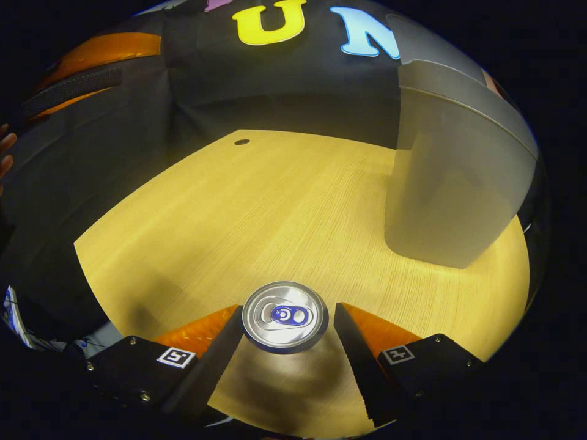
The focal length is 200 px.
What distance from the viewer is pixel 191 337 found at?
8.1cm

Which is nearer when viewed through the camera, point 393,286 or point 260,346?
point 260,346

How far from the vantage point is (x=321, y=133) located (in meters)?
0.600

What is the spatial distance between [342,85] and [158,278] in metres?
0.697

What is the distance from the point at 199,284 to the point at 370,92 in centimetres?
66.7

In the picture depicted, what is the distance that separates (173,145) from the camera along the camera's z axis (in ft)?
2.509

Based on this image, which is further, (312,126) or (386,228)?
(312,126)

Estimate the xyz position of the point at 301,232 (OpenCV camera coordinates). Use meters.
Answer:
(0.012, 0.021, 0.290)

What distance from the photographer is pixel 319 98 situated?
19.71 inches

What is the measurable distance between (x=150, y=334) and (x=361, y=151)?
63.2cm

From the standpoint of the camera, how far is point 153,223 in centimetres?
32.6

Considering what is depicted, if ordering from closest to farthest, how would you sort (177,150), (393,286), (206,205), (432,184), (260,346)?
1. (260,346)
2. (432,184)
3. (393,286)
4. (206,205)
5. (177,150)

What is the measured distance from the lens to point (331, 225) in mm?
297

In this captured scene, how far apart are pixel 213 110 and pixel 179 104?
19.6 centimetres

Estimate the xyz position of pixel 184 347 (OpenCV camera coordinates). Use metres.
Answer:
(-0.057, 0.076, 0.068)

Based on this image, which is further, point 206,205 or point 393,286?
point 206,205

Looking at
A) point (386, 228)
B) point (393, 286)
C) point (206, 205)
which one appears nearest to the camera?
point (393, 286)

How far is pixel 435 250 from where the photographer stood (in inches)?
8.53

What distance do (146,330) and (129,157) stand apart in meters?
1.032

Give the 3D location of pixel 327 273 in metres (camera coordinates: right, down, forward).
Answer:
(0.044, 0.077, 0.237)

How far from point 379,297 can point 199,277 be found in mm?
242

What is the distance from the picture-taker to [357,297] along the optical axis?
20.8 centimetres

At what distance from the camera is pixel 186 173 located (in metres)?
0.461
